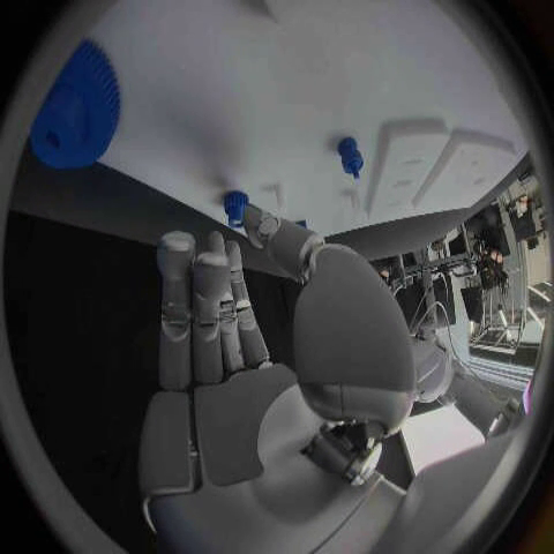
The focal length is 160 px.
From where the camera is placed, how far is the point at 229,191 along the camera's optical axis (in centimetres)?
11.9

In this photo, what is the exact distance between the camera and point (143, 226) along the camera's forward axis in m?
0.14

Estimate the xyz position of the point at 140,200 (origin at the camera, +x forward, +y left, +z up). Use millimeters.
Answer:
(103, 119, 54)

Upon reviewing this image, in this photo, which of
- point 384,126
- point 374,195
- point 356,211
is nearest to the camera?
point 384,126

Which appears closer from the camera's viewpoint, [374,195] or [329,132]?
[329,132]

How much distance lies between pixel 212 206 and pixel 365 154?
5.24 inches

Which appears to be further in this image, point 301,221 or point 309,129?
point 301,221

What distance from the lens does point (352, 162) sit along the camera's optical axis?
80mm

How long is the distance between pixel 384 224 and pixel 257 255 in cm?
24.7

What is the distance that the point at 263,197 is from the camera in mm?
136

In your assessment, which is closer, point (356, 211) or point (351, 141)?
point (351, 141)

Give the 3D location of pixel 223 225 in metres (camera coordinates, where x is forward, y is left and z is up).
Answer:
(0.183, 0.061, 0.050)

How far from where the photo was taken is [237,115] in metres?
0.06

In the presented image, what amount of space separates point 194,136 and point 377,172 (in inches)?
5.30

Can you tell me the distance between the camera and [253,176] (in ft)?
0.35

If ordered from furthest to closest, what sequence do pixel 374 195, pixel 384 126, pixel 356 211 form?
pixel 356 211, pixel 374 195, pixel 384 126

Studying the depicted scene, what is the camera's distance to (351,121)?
0.220 feet

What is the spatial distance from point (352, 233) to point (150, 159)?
289mm

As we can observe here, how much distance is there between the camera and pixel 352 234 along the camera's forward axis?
26.2 cm

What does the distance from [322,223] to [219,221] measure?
13.1 cm

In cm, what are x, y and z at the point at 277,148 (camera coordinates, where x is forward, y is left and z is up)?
(8.7, -0.3, 6.5)

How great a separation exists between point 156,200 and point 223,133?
0.09m

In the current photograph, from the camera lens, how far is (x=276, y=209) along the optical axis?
6.20 inches
